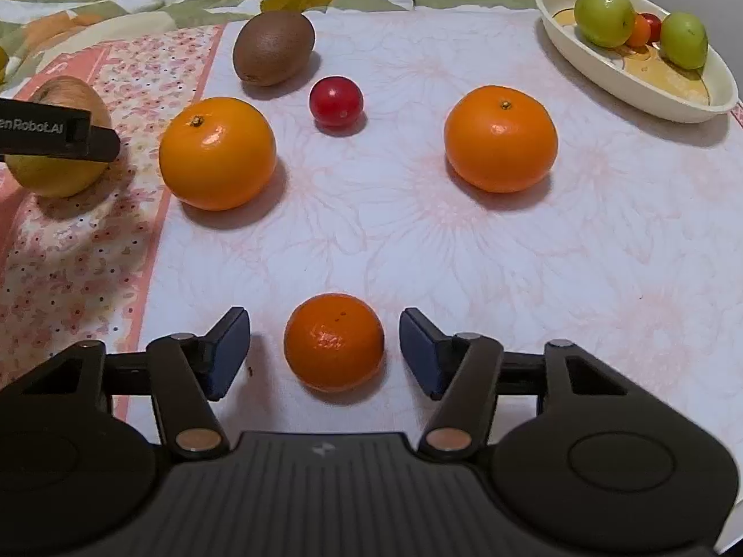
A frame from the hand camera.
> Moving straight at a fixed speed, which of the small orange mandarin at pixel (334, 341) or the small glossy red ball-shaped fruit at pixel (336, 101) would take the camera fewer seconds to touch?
the small orange mandarin
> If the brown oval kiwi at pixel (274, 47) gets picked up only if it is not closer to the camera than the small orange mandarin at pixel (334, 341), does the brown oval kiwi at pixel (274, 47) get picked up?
yes
